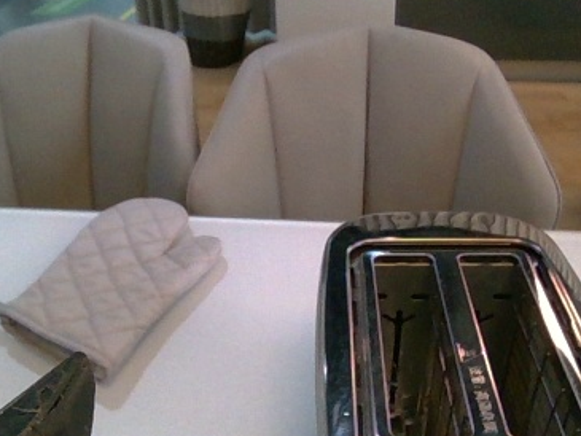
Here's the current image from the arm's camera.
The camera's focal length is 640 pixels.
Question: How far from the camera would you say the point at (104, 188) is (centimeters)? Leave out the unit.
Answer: 103.6

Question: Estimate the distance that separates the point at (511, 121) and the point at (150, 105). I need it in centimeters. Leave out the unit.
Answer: 51.4

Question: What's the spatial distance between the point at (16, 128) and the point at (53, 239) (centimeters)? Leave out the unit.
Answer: 33.4

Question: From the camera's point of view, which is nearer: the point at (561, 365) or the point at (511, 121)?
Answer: point at (561, 365)

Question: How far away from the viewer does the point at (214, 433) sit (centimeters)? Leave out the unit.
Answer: 51.3

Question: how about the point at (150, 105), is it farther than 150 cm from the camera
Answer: nope

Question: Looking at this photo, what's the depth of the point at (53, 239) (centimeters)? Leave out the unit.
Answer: 76.6

